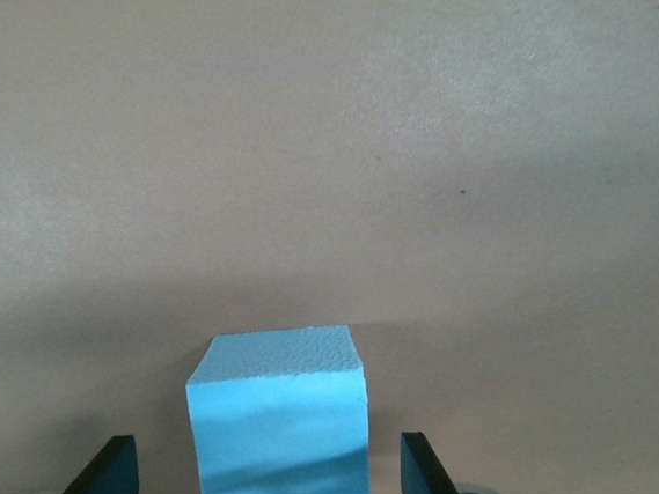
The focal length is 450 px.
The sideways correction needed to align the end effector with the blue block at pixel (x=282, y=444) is 0.2in to the right.
